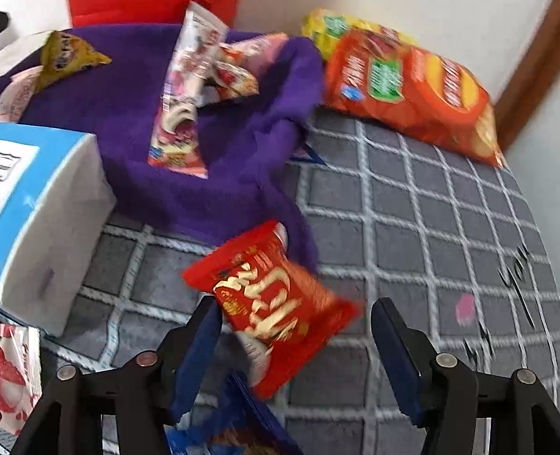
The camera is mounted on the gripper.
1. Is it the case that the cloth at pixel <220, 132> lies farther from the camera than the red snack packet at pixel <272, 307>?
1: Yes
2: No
1
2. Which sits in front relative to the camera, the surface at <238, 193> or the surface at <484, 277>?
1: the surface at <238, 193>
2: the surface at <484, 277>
1
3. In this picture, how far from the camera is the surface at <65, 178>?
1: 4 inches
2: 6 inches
1
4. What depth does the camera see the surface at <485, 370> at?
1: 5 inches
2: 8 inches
1
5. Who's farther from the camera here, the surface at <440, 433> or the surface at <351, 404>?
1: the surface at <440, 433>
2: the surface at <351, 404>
2
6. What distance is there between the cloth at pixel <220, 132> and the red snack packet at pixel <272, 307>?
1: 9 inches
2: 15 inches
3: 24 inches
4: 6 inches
4
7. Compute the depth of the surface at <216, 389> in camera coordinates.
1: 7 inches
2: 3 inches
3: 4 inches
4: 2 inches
3
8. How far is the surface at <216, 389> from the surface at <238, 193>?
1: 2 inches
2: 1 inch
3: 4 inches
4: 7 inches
3
